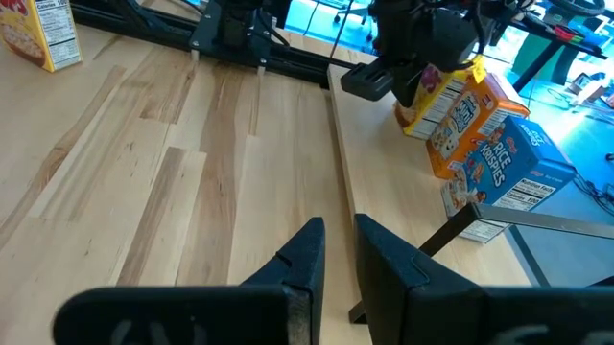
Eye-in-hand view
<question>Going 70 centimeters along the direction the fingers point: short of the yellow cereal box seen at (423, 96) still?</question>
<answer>no</answer>
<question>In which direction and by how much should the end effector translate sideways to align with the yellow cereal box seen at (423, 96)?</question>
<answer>right by 14.1 centimeters</answer>
